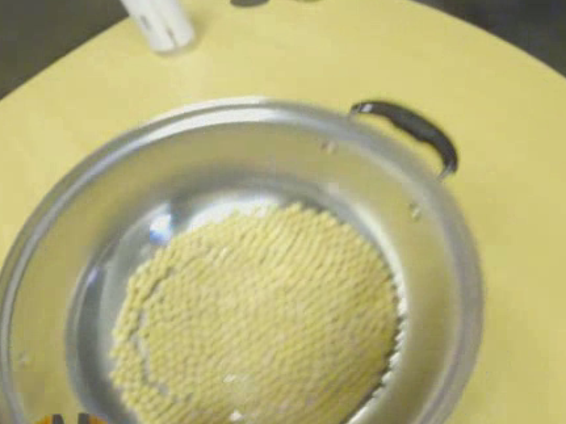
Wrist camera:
Judging by depth only, is the surface at column 319, row 11 nearer to the viewer than the surface at column 43, row 357?
a) Yes
b) No
Answer: b) No
What's nearer the camera in this picture, the surface at column 290, row 402 or the surface at column 213, row 103?
a) the surface at column 290, row 402
b) the surface at column 213, row 103
Answer: a) the surface at column 290, row 402
Estimate how far from the lens the surface at column 380, row 219 is.
a) 10.6 in
b) 15.1 in
Answer: a) 10.6 in
Camera-to-surface at column 3, row 79 range?
a) 18.8 in
b) 11.8 in
c) 7.4 in
d) 29.8 in
Answer: a) 18.8 in
